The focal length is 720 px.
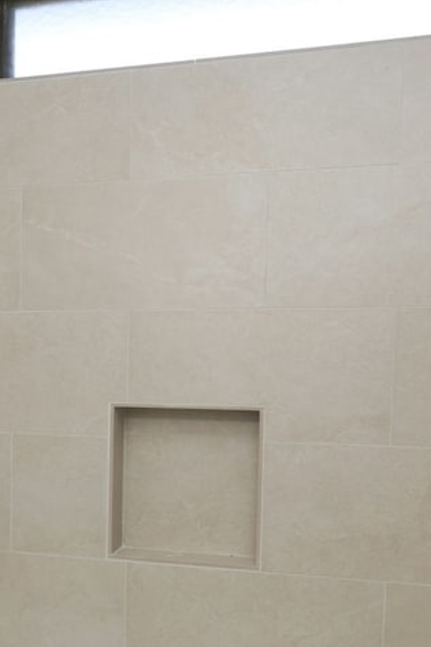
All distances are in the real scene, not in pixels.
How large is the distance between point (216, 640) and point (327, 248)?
3.38 feet

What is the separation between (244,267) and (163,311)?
0.23 m

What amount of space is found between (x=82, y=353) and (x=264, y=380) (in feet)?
1.60

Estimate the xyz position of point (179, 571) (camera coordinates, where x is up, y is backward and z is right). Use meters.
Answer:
(-0.65, -1.82, -0.09)

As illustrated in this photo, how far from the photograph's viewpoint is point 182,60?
6.42 ft

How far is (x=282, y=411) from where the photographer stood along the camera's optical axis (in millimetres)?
1797

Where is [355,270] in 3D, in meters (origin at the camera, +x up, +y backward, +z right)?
(0.12, -1.80, 0.33)

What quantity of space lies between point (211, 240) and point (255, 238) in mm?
110

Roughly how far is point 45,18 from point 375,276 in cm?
118

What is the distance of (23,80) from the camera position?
2005 millimetres

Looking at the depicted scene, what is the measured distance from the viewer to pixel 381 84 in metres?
1.83

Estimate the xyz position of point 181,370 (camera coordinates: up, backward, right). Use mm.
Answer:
(-123, -1850, -89)

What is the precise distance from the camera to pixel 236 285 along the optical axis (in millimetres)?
1846

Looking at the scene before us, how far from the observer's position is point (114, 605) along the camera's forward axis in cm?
184

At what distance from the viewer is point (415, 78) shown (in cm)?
181

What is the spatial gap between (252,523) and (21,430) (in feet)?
2.22

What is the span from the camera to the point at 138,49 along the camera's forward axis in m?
2.06

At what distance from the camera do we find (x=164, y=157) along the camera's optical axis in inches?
75.3
